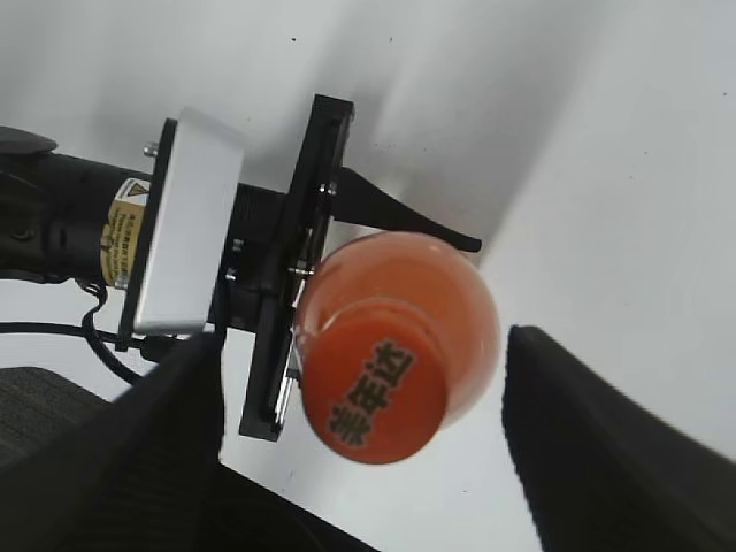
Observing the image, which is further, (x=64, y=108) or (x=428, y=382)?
(x=64, y=108)

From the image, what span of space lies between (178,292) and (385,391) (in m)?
0.098

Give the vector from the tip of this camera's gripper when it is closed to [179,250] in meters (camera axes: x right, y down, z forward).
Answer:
(-0.059, -0.027, 0.058)

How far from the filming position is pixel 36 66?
1.205ft

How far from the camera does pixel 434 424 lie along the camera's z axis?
107 mm

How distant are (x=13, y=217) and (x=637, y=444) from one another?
25.4 cm

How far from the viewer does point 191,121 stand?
7.15 inches

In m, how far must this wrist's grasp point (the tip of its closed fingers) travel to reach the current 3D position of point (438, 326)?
0.019

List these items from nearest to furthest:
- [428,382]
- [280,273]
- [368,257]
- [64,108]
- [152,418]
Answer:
[152,418] < [428,382] < [368,257] < [280,273] < [64,108]

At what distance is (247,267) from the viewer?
23.2 cm

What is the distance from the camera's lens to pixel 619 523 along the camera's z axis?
73 mm

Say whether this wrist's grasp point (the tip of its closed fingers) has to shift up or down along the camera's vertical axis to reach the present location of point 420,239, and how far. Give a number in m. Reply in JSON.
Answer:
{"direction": "up", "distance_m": 0.030}

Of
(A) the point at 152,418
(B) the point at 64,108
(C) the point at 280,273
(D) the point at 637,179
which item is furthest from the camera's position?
(B) the point at 64,108

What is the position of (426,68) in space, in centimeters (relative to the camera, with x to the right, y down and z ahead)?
(3.2, -10.9, 33.2)

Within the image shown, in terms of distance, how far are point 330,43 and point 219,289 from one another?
0.181 m

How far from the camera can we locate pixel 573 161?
1.062ft

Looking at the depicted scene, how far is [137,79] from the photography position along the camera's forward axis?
1.175 feet

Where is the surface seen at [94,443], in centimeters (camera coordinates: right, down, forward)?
(-3.8, 2.6, 7.8)

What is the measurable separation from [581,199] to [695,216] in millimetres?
61

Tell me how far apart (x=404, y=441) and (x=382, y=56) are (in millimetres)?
274

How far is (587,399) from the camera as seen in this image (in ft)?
0.290

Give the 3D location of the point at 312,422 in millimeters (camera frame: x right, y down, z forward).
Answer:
(-12, 33, 112)

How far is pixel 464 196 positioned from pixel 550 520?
251mm

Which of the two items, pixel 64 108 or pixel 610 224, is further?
pixel 64 108

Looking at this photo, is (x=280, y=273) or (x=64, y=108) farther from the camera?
(x=64, y=108)

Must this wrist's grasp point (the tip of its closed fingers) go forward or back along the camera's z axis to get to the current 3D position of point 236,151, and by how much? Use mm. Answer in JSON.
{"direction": "forward", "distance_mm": 62}

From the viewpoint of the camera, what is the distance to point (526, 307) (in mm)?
334
